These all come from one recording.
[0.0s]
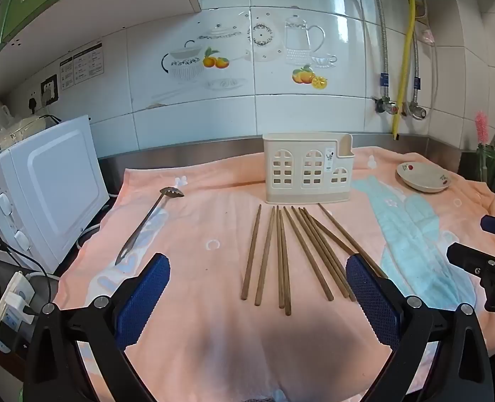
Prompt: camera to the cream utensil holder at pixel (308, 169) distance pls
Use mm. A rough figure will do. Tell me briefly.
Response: Estimated at 420 millimetres.

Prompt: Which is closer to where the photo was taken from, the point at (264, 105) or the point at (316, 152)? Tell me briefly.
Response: Going with the point at (316, 152).

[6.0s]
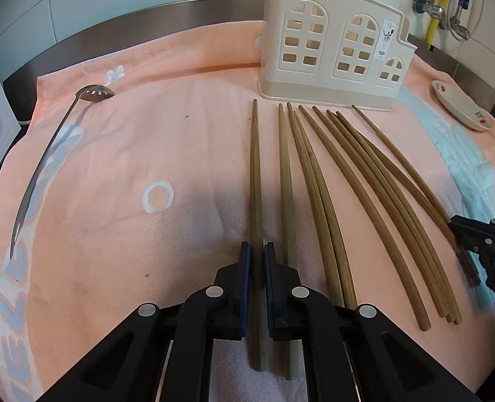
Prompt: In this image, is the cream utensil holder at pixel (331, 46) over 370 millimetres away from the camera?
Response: no

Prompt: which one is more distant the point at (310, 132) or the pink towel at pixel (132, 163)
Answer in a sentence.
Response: The point at (310, 132) is deeper.

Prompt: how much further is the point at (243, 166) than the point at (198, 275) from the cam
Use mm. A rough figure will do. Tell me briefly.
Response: Just about 48 millimetres.

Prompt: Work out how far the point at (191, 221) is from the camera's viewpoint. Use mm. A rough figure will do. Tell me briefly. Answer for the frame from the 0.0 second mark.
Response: 421 millimetres.

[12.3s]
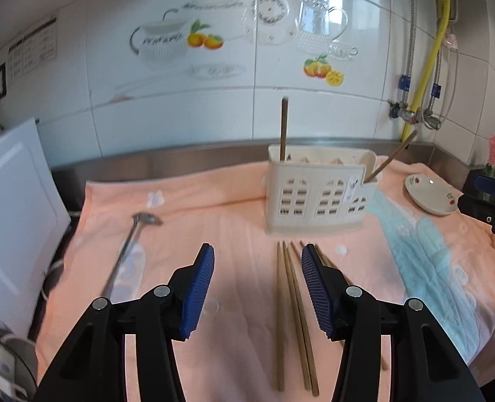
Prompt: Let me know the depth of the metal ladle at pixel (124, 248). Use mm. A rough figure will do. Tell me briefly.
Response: Estimated at 306 millimetres.

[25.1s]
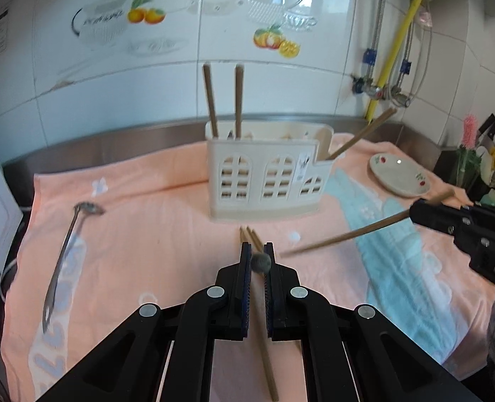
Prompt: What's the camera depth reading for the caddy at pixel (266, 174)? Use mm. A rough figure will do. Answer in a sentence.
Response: I'd estimate 295 millimetres.

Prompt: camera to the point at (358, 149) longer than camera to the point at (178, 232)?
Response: yes

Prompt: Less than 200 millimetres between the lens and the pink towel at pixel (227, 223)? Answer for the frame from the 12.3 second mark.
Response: no

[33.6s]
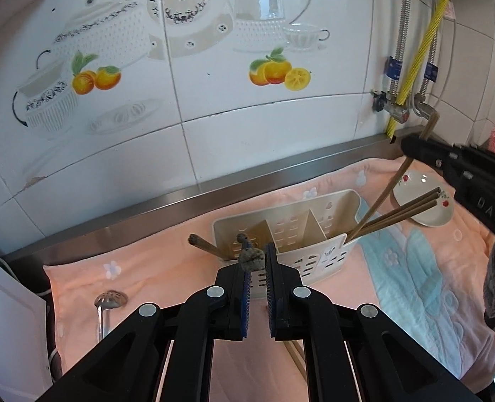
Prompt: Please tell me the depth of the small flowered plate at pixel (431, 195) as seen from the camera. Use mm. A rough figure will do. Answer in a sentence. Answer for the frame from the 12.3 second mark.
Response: The depth is 454 millimetres.

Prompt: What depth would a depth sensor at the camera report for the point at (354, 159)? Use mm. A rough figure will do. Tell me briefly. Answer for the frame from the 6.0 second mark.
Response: Looks like 174 millimetres.

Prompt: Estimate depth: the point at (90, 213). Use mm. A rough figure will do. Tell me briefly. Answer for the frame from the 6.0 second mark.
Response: Maybe 136 millimetres.

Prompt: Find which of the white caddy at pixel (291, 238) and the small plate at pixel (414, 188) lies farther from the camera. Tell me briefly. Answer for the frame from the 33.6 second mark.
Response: The small plate.

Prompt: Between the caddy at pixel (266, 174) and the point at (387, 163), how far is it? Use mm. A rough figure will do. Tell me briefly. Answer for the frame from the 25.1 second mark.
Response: 433 millimetres or so.

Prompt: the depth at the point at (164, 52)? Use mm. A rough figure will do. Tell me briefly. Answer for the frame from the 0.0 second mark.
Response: 424 millimetres or so.

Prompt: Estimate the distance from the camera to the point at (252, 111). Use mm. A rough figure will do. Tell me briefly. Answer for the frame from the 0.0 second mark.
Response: Approximately 526 millimetres.

